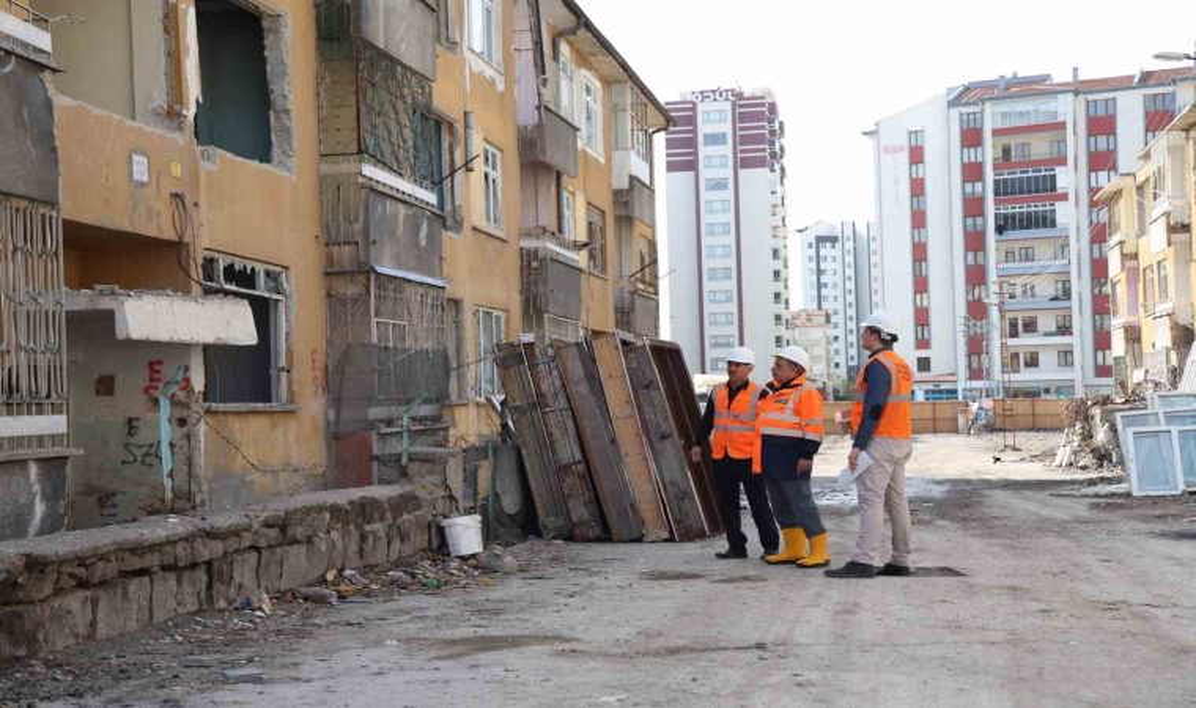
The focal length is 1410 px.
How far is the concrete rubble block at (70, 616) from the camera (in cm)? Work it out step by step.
Edges: (67, 593), (67, 646)
Real size ≈ 29.6 cm
Size in pixels = 646 − 593 = 53 px
Distance from the camera = focal length × real size / size in pixels = 1410 × 29.6 / 53 = 787.5 cm
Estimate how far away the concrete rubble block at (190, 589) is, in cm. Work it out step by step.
Edges: (192, 567), (192, 612)
Real size ≈ 30.0 cm
Size in pixels = 612 − 567 = 45 px
Distance from the camera = focal length × real size / size in pixels = 1410 × 30.0 / 45 = 940.0 cm
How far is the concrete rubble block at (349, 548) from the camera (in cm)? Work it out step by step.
Edges: (352, 528), (350, 568)
Real size ≈ 34.2 cm
Size in pixels = √((352 − 350)² + (568 − 528)²) = 40 px
Distance from the camera = focal length × real size / size in pixels = 1410 × 34.2 / 40 = 1205.6 cm
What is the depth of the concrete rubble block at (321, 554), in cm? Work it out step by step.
Edges: (322, 534), (316, 579)
Real size ≈ 36.3 cm
Size in pixels = √((322 − 316)² + (579 − 534)²) = 45 px
Distance from the camera = focal length × real size / size in pixels = 1410 × 36.3 / 45 = 1137.4 cm
